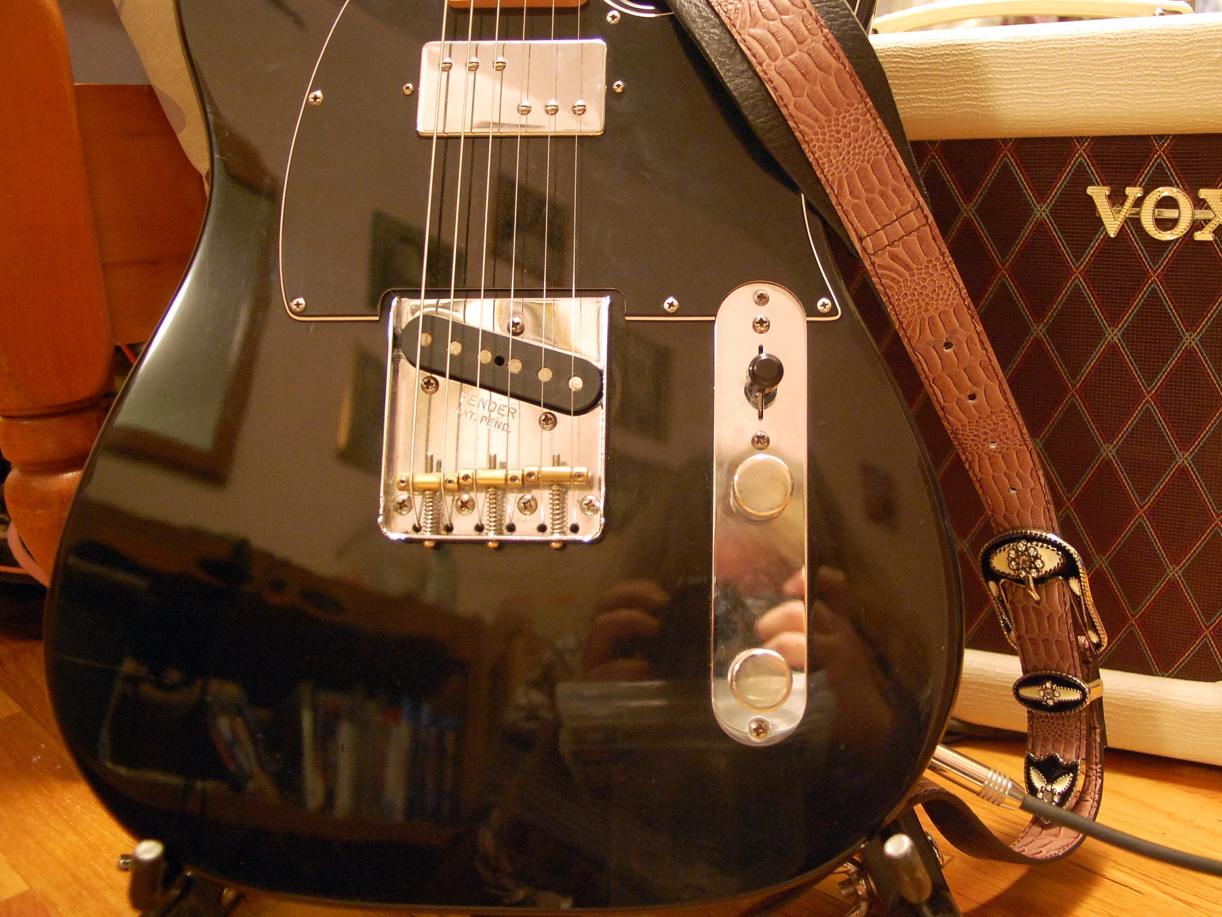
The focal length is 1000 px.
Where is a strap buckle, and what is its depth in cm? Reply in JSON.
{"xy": [1034, 571], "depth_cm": 38.0}
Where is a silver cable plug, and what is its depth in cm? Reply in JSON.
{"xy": [976, 778], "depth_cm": 36.6}
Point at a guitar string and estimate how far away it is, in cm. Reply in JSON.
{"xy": [574, 270], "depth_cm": 35.7}
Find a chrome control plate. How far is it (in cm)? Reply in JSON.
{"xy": [760, 514], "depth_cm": 33.4}
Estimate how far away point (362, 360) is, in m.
0.356
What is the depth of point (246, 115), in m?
0.368
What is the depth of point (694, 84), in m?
0.363
